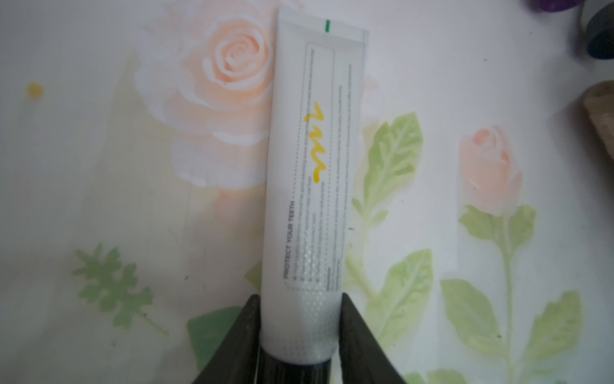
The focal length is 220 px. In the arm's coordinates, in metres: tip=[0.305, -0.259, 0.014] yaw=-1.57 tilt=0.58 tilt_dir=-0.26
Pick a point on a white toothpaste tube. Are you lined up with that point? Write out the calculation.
White toothpaste tube: pixel (320, 45)
Going straight down, the gripper lands at: (302, 308)
Offset right in the picture ≈ 0.010 m
Offset up in the picture ≈ 0.116 m
Picture right, in the arm's axes = (cos(yaw), sin(yaw)) = (cos(-1.57), sin(-1.57)) = (0.001, -1.000)
Picture up, in the arm's axes = (-sin(yaw), cos(yaw)) = (1.000, 0.001)
Move = offset right × picture right + offset up × picture up = 0.010 × (0.001, -1.000) + 0.116 × (1.000, 0.001) = (0.116, -0.010) m
Goal = tip + move = (0.305, -0.259) + (0.116, -0.010) = (0.421, -0.269) m
Length of the move = √(0.116² + (-0.010)²) = 0.116 m
Lined up (within 0.02 m)? 0.116 ≥ 0.02, so no
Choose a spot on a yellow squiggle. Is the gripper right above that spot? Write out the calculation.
Yellow squiggle: pixel (314, 135)
Going straight down, the gripper lands at: (302, 308)
Offset right in the picture ≈ 0.005 m
Offset up in the picture ≈ 0.072 m
Picture right, in the arm's axes = (cos(yaw), sin(yaw)) = (cos(-1.57), sin(-1.57)) = (0.001, -1.000)
Picture up, in the arm's axes = (-sin(yaw), cos(yaw)) = (1.000, 0.001)
Move = offset right × picture right + offset up × picture up = 0.005 × (0.001, -1.000) + 0.072 × (1.000, 0.001) = (0.072, -0.005) m
Goal = tip + move = (0.305, -0.259) + (0.072, -0.005) = (0.377, -0.264) m
Length of the move = √(0.072² + (-0.005)²) = 0.072 m
Lined up (within 0.02 m)? 0.072 ≥ 0.02, so no
